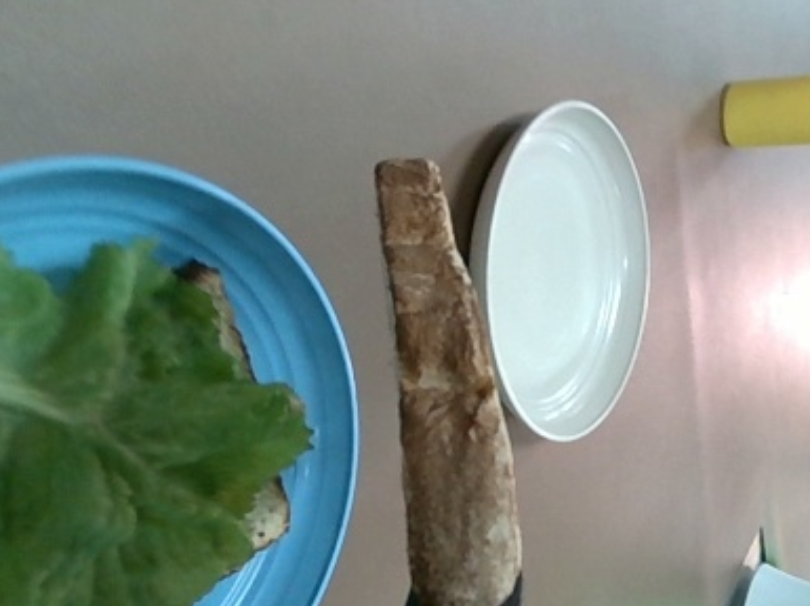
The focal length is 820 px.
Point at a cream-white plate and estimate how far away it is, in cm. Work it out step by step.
Location: (562, 221)
Endpoints: (559, 104), (559, 440)
Span in the image = 440 - 104 = 336 px
Real span ≈ 20.2 cm
Distance = focal length · real span / span in the image = 820 · 20.2 / 336 = 49.3 cm
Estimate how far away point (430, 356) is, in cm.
14.5
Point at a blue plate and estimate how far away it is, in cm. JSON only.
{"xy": [47, 207], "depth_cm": 24.0}
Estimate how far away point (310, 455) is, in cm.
33.1
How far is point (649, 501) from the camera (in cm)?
68.0
